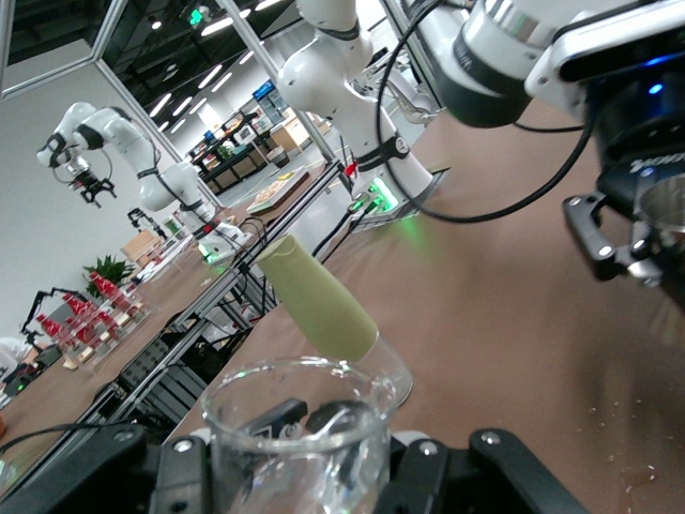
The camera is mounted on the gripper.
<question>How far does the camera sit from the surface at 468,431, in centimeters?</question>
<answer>about 40.1 centimeters</answer>
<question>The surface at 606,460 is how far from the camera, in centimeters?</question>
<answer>about 31.2 centimeters</answer>
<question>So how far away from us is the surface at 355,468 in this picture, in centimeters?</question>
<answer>about 10.3 centimeters</answer>
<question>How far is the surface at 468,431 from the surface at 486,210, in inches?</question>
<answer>about 17.1 inches</answer>
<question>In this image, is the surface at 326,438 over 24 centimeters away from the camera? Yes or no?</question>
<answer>no</answer>
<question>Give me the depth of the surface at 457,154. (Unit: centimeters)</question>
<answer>about 103.3 centimeters</answer>
